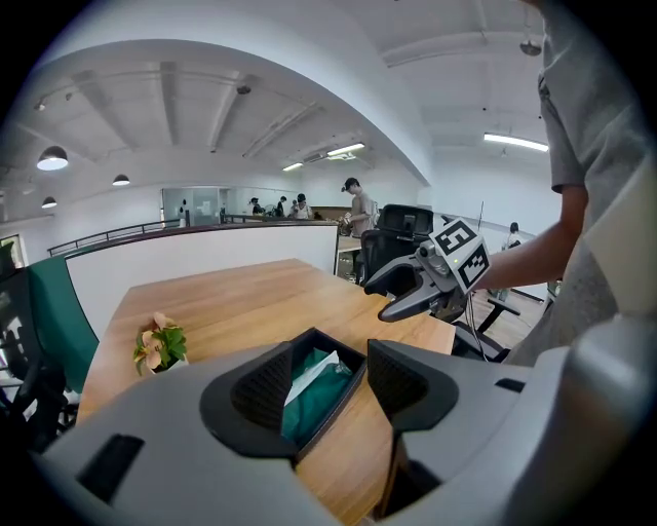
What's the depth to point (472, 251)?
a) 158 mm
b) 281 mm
a)

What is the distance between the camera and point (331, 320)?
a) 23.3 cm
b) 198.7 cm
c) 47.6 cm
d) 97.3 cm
c)

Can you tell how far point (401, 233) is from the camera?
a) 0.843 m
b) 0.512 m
a)

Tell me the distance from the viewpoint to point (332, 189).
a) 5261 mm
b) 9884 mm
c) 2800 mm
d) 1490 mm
a)

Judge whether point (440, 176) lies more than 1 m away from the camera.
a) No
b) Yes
b)

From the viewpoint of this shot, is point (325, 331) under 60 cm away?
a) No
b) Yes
b)

